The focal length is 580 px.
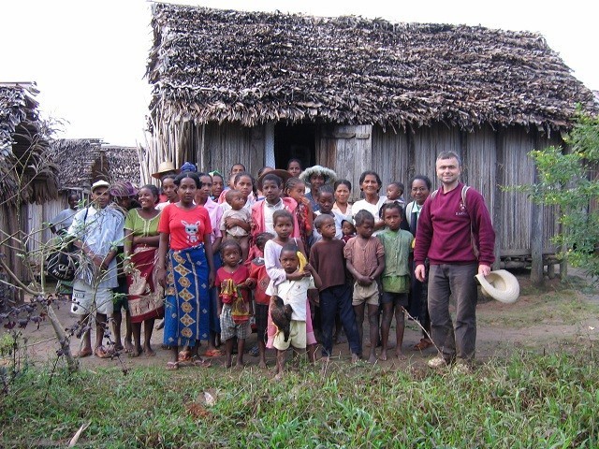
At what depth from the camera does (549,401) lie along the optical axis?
365 centimetres

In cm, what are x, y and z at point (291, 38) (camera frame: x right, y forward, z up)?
(-12, 880, 282)

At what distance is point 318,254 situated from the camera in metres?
5.27

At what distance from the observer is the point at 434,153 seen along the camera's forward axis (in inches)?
353

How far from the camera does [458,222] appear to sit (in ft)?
15.6

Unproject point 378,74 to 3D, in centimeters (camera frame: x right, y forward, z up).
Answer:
(116, 852, 220)

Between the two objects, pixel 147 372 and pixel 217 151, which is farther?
pixel 217 151

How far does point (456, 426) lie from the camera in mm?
3410

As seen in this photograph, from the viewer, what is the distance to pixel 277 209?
530cm

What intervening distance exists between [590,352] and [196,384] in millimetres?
3139

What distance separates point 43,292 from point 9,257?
611 cm

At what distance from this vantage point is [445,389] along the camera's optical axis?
3.89m

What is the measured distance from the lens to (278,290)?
4.83 m

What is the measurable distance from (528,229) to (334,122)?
3.95m

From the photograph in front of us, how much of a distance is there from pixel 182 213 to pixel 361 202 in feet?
5.92

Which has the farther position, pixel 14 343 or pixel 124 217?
pixel 124 217

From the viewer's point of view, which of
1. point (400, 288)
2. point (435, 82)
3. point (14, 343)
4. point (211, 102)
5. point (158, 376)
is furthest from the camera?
point (435, 82)

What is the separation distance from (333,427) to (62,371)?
6.80ft

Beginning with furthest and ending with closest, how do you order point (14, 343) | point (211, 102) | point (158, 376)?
point (211, 102) > point (158, 376) > point (14, 343)

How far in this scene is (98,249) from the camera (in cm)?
562

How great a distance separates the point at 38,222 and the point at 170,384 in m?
13.0

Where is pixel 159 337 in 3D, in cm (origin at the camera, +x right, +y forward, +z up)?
(-155, 645, -125)

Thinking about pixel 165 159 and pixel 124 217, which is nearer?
pixel 124 217
